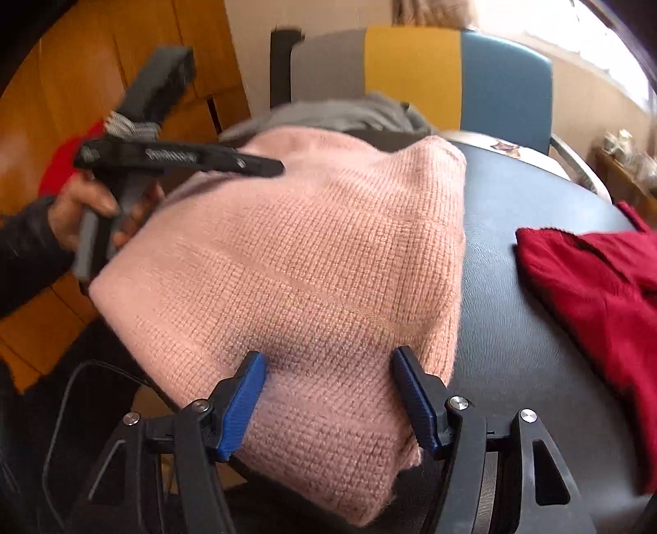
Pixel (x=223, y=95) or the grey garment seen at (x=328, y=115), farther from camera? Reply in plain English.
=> Pixel (x=223, y=95) is the more distant one.
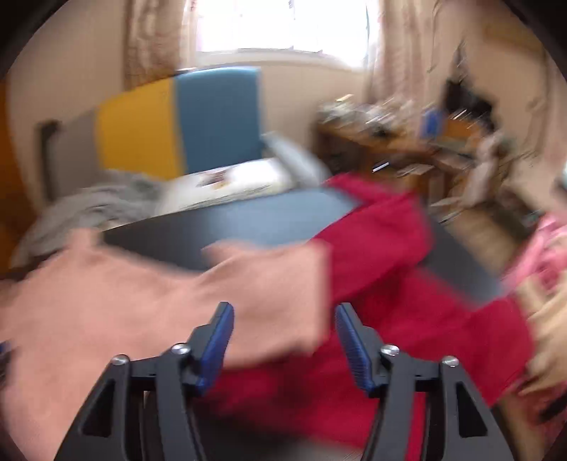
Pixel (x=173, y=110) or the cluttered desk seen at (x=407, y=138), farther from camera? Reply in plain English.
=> The cluttered desk seen at (x=407, y=138) is the more distant one.
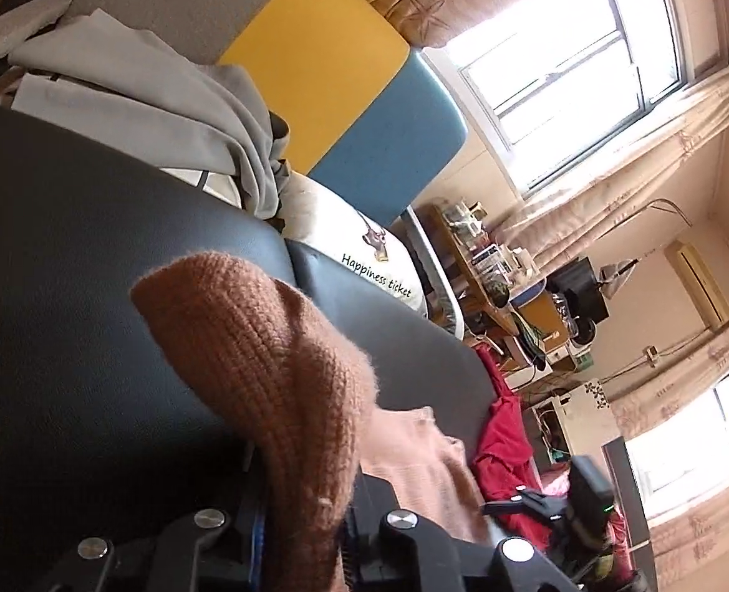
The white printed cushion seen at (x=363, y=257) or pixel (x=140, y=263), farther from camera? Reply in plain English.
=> The white printed cushion seen at (x=363, y=257) is the more distant one.
